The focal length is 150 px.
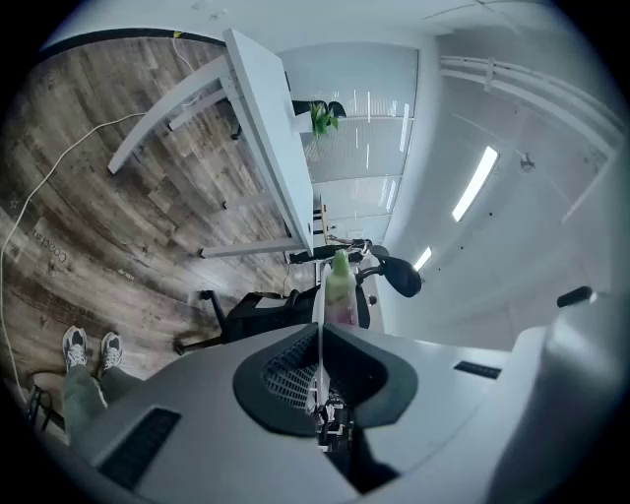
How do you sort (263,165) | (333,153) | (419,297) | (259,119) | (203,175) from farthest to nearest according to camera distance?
(419,297), (333,153), (203,175), (263,165), (259,119)

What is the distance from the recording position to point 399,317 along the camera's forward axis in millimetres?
4151

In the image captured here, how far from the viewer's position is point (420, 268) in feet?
10.366

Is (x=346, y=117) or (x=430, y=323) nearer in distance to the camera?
(x=346, y=117)

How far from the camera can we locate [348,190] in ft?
9.513

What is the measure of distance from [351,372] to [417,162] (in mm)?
3416

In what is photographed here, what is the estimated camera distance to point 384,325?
4.149 m

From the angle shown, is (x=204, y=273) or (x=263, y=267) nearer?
(x=204, y=273)

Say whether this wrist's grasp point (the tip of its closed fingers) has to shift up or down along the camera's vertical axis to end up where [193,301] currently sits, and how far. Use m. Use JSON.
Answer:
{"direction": "down", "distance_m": 0.268}

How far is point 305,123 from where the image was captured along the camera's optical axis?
0.578 metres

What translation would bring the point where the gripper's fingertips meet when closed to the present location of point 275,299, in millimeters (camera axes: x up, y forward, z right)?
(-208, 648, -231)

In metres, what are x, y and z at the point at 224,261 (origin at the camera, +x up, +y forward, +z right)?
(-0.086, 1.107, -0.756)

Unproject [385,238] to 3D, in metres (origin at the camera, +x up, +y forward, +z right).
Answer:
(0.377, 4.308, 2.101)

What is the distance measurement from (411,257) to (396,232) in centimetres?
86.0

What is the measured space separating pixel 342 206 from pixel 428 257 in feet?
7.338

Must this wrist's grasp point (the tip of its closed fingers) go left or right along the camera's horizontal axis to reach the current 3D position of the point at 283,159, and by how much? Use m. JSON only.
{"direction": "left", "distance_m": 0.118}

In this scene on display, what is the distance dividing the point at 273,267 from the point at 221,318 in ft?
4.070

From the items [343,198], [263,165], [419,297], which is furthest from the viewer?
[419,297]

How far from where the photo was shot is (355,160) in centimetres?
235.8

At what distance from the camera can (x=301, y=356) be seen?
0.082m

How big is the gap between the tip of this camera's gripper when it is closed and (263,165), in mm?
458

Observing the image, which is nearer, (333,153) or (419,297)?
(333,153)

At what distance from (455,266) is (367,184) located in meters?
2.560

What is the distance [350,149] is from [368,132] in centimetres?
39.9

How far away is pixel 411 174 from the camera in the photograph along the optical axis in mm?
2514

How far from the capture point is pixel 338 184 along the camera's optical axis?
9.119ft

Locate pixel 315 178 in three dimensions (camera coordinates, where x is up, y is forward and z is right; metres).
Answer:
(1.381, 2.664, -0.026)
